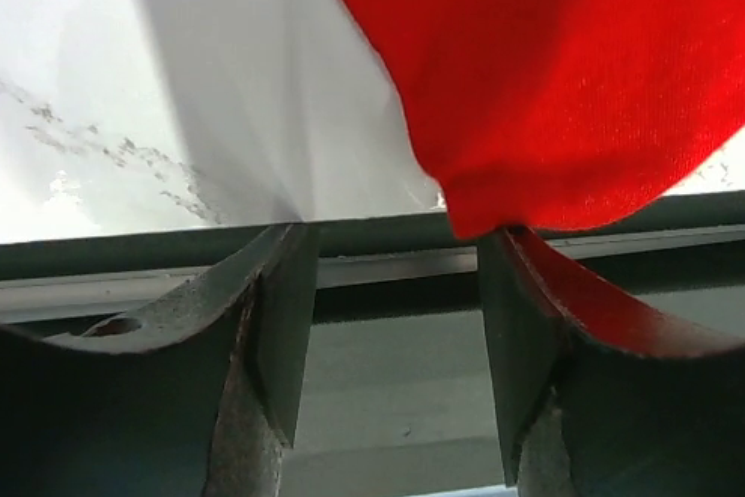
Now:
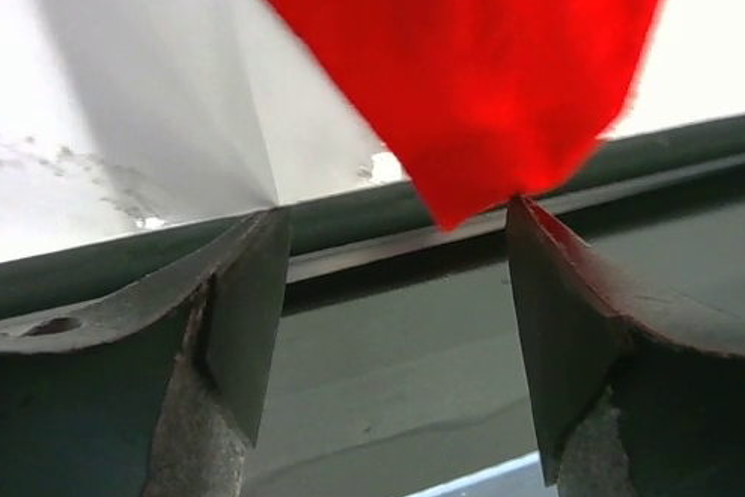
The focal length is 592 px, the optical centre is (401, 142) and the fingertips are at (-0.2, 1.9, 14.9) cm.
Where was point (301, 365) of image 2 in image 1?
[347, 367]
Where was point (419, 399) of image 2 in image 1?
[462, 414]
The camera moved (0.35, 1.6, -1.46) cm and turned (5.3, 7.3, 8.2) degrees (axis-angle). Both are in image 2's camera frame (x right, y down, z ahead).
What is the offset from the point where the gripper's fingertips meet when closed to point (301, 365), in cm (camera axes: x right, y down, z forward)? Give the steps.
Match in image 1: (347, 367)
Lens distortion: small
Without the rotation = (347, 367) rotated by (-5.3, -7.3, -8.2) degrees = (305, 448)
Parallax in y = 448 - 365 = 83 px
Pixels from centre = 448 - 142 = 306 px
Depth = (focal length * move down - pixels from centre * move ahead) / parallax = (592 * 1.6 - 306 * (-1.46)) / 83 = (947.2 - (-446.76)) / 83 = 1393.96 / 83 = 16.8 cm
Right of the camera = (x - centre x) * depth / focal length = (301 - 401) * 16.8 / 592 = -2.8 cm
Down from the camera = (y - centre y) * depth / focal length = (365 - 142) * 16.8 / 592 = 6.3 cm
Offset = (right, down, depth) - fingertips = (-2.8, 6.3, 16.8) - (-0.2, 1.9, 14.9) = (-2.6, 4.4, 1.9) cm
Between the fingers? no
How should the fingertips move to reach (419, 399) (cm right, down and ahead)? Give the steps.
Match in image 1: (462, 414)
Lens distortion: small
Without the rotation = (462, 414) rotated by (-5.3, -7.3, -8.2) degrees = (431, 474)
Parallax in y = 474 - 399 = 75 px
Pixels from centre = 474 - 142 = 332 px
Depth = (focal length * move down - pixels from centre * move ahead) / parallax = (592 * 1.6 - 332 * (-1.46)) / 75 = (947.2 - (-484.72)) / 75 = 1431.92 / 75 = 19.1 cm
Right of the camera = (x - centre x) * depth / focal length = (419 - 401) * 19.1 / 592 = 0.6 cm
Down from the camera = (y - centre y) * depth / focal length = (399 - 142) * 19.1 / 592 = 8.3 cm
Offset = (right, down, depth) - fingertips = (0.6, 8.3, 19.1) - (-0.2, 1.9, 14.9) = (0.8, 6.4, 4.2) cm
Between the fingers? no
